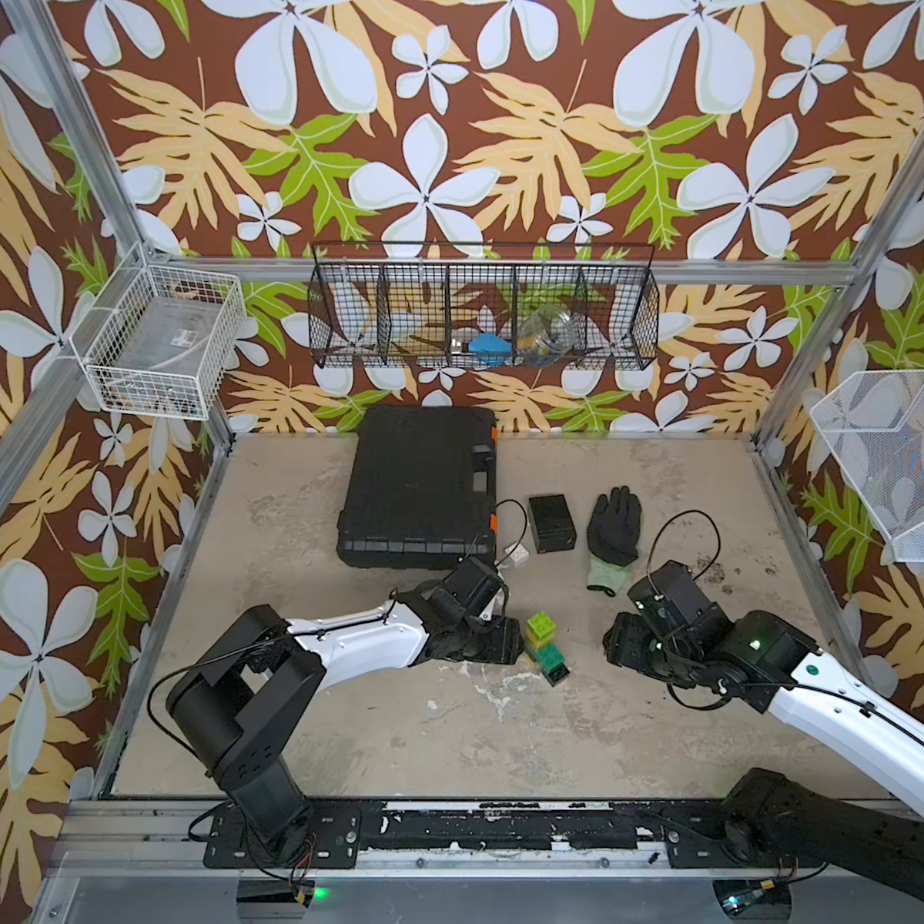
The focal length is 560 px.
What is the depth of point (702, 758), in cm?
82.5
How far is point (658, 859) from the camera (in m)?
0.739
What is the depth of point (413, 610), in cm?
65.2
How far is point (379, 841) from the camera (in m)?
0.759
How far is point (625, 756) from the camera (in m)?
0.826
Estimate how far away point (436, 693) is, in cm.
88.7
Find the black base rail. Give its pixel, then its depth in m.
(262, 835), 0.622 m
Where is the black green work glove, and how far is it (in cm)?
(614, 530), 105.9 cm
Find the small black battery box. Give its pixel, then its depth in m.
(554, 531), 1.013 m
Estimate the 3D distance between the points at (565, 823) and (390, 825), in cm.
24.0
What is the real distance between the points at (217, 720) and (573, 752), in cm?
55.7
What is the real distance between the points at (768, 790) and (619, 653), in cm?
22.8
